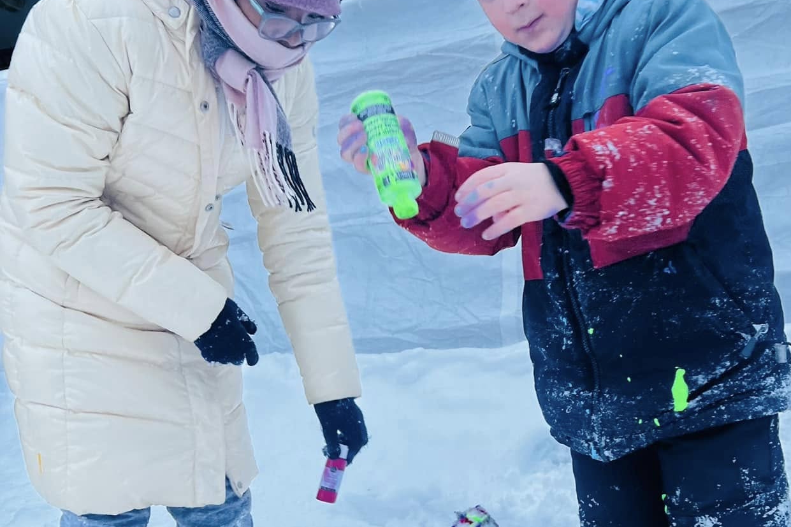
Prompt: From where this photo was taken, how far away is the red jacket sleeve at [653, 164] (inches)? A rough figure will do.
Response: 50

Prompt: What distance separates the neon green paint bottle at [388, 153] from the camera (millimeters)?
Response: 1413

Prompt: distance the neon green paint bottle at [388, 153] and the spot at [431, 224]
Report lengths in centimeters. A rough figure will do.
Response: 16

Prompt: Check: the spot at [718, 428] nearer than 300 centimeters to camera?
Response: yes

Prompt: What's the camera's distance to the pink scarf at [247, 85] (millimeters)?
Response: 1665

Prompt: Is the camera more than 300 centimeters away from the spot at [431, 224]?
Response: no

